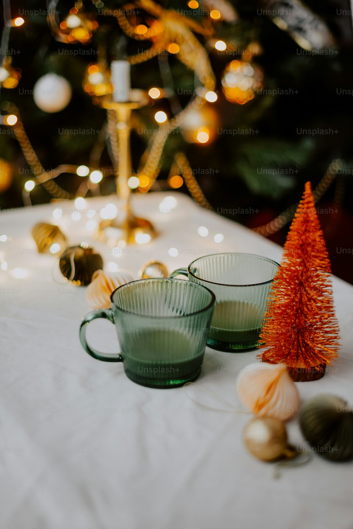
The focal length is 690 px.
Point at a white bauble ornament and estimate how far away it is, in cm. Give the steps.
Position in the image: (268, 390)
Endpoints: (240, 371), (296, 410)
Span in pixels = sqrt((296 - 240)^2 + (410 - 371)^2) = 68 px
Real span: about 5.6 cm
Distance = focal length * real span / span in pixels = 690 * 5.6 / 68 = 56.8 cm
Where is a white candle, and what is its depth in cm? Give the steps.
Position in the image: (121, 80)
Endpoints: (120, 61), (122, 102)
Span in pixels = sqrt((122 - 120)^2 + (102 - 61)^2) = 41 px
Real span: about 5.8 cm
Distance = focal length * real span / span in pixels = 690 * 5.8 / 41 = 97.6 cm
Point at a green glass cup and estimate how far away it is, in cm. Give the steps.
Position in the image: (158, 330)
Endpoints: (83, 346), (211, 318)
Span in pixels = sqrt((211 - 83)^2 + (346 - 318)^2) = 131 px
Real span: about 11.5 cm
Distance = focal length * real span / span in pixels = 690 * 11.5 / 131 = 60.6 cm
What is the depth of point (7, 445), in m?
0.550
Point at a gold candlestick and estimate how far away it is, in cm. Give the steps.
Position in the image: (125, 173)
Endpoints: (130, 243), (131, 91)
Span in pixels = sqrt((131 - 130)^2 + (243 - 91)^2) = 152 px
Real span: about 22.4 cm
Distance = focal length * real span / span in pixels = 690 * 22.4 / 152 = 101.7 cm
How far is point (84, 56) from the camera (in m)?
1.340
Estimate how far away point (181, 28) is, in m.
1.184
